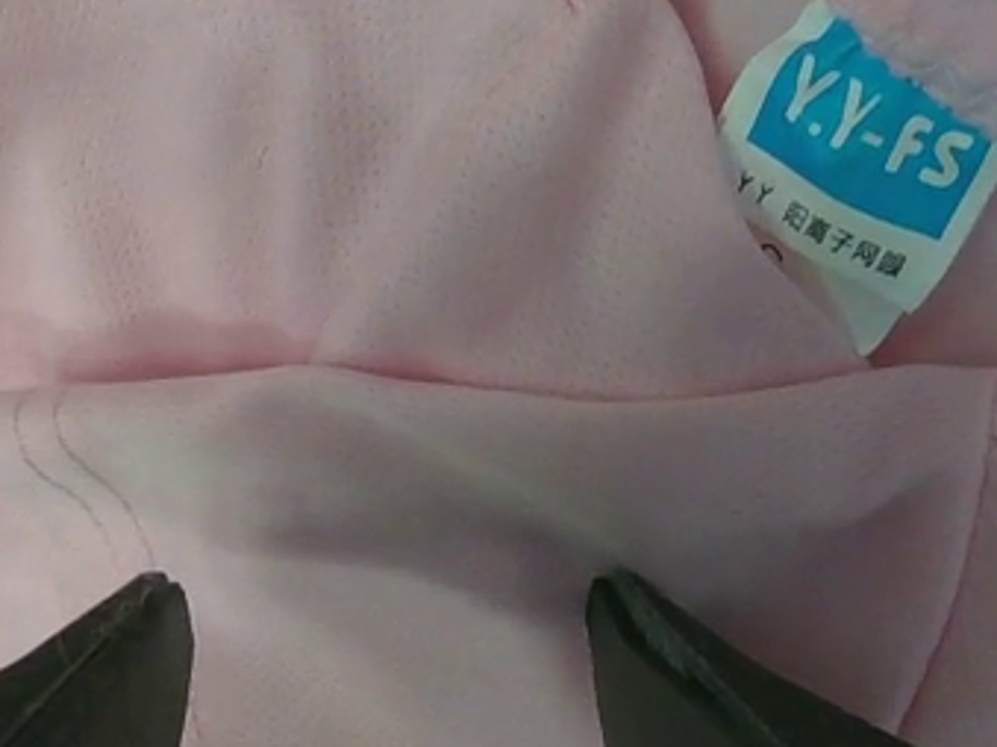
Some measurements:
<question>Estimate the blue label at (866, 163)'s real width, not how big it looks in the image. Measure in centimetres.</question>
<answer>Probably around 2.7 centimetres.</answer>
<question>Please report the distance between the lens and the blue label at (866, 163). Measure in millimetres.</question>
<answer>The depth is 112 millimetres.</answer>
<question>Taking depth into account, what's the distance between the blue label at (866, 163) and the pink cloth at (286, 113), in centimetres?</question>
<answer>I'd say 6.3 centimetres.</answer>
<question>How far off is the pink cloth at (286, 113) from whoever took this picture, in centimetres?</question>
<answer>It's 13.3 centimetres away.</answer>
